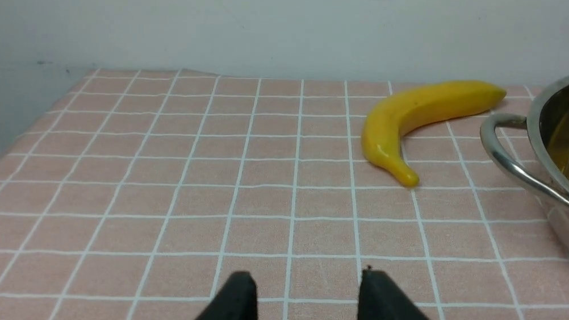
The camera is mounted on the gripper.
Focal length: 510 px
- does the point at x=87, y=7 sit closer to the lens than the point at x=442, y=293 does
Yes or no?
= no
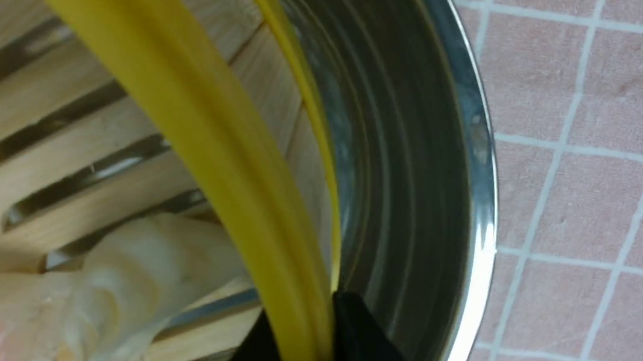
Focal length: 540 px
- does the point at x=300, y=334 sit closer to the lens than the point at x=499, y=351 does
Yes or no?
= yes
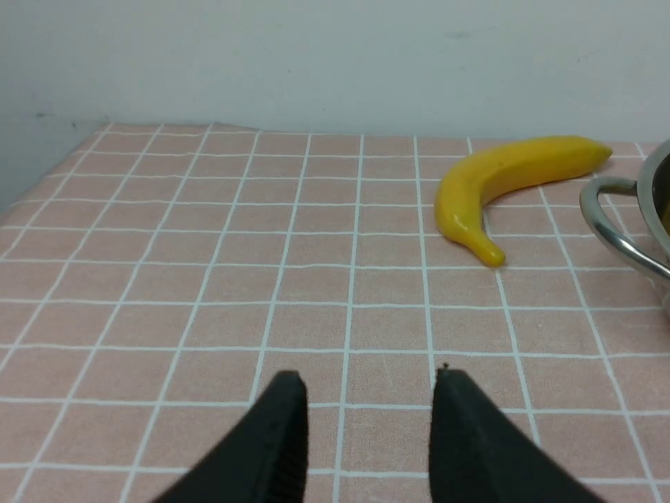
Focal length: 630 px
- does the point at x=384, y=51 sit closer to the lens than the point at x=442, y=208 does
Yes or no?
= no
